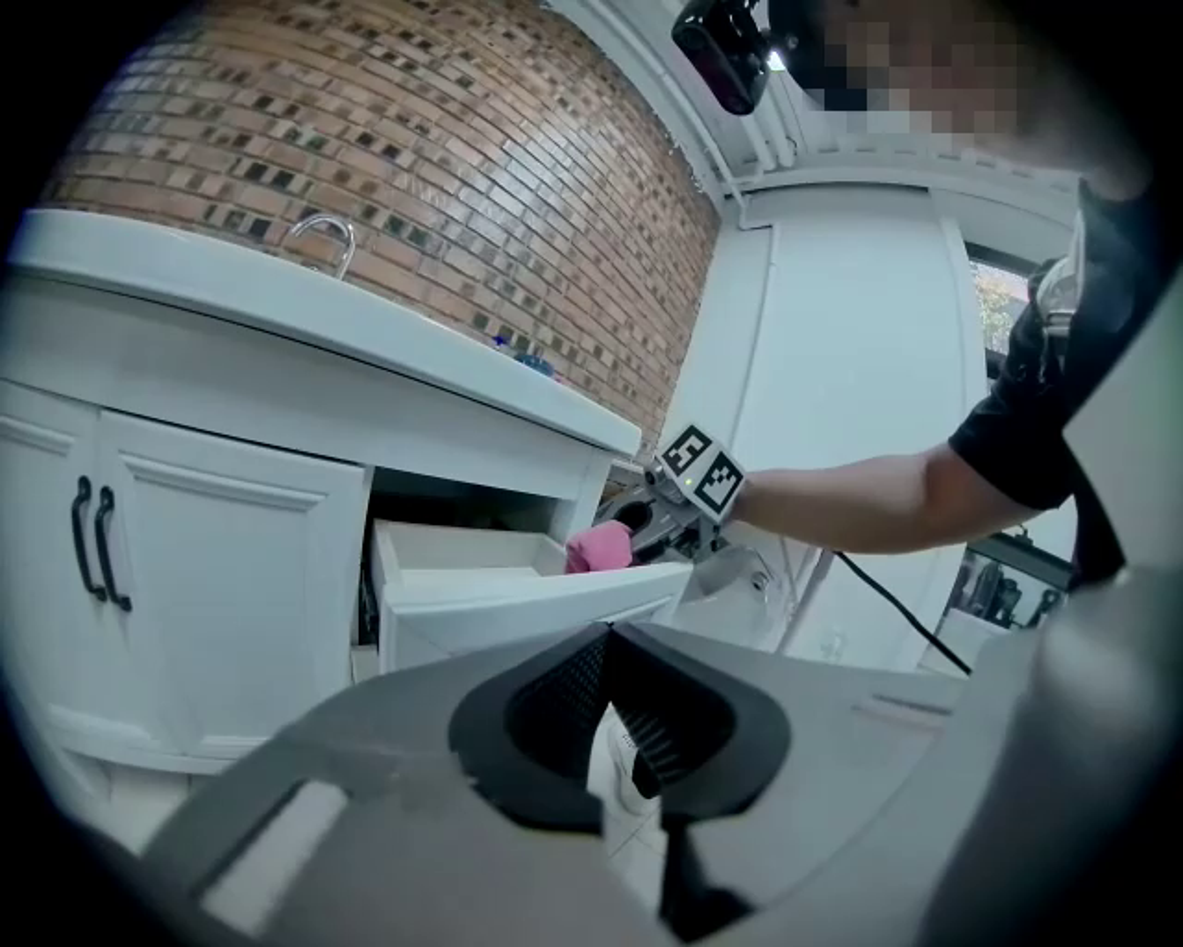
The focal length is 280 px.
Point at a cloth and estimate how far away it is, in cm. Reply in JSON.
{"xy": [601, 548], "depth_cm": 26.1}
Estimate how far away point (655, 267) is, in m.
1.054
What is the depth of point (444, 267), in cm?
56.0
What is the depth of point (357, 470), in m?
0.223
